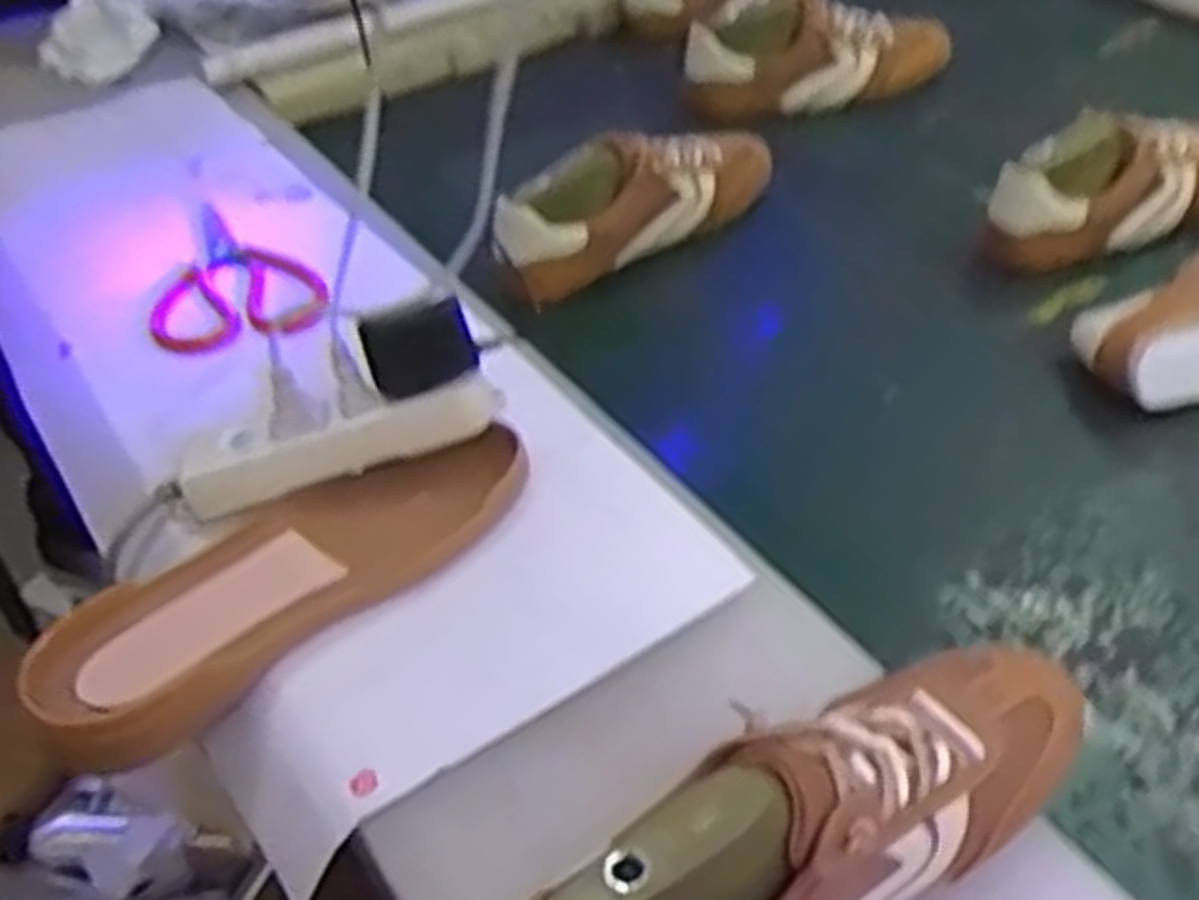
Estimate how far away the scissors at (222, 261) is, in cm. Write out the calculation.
Opposite edges: (199, 234), (330, 299)
Actual span across the line of sight ≈ 10.0 cm
Span in pixels = √((330 - 199)² + (299 - 234)²) = 146 px
Focal length ≈ 1210 px
Distance from the camera = focal length × actual span / span in pixels = 1210 × 10.0 / 146 = 82.9 cm
